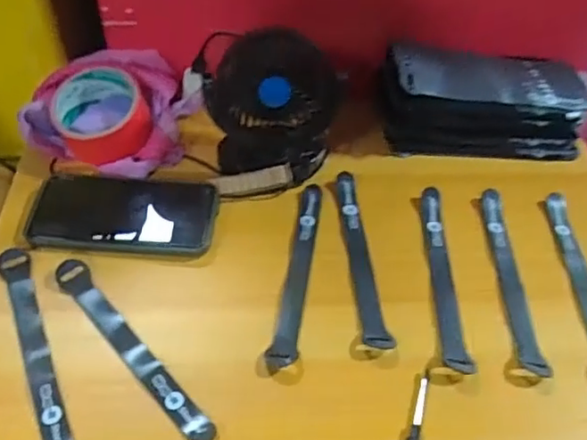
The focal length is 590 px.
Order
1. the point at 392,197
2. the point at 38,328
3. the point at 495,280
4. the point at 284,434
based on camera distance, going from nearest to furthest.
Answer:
the point at 284,434 < the point at 38,328 < the point at 495,280 < the point at 392,197

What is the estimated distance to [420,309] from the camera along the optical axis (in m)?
0.499

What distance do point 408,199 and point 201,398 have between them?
0.277 metres

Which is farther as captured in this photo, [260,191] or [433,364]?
[260,191]

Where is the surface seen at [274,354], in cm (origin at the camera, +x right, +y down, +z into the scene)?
(-1.5, 10.3, 45.2)

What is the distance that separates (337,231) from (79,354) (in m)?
0.245

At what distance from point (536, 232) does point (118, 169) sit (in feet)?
1.335

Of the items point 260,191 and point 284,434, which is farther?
point 260,191

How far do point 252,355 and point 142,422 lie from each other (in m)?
0.094

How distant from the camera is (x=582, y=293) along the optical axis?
1.681 ft

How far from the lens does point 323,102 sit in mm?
560

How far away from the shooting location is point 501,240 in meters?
0.547

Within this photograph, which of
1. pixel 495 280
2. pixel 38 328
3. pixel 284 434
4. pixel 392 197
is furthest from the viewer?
pixel 392 197

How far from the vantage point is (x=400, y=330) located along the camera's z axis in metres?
0.484

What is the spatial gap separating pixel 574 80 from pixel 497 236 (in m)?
0.205

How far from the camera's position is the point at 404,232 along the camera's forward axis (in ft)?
1.821

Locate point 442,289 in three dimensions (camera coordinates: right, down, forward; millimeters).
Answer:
(128, 60, 512)

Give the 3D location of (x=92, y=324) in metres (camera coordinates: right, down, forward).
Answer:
(-0.160, 0.083, 0.473)

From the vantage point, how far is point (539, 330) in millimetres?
487

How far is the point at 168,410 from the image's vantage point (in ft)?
1.406

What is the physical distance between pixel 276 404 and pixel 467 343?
160 mm

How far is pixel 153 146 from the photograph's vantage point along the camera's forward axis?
23.56 inches

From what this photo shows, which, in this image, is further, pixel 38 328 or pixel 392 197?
pixel 392 197
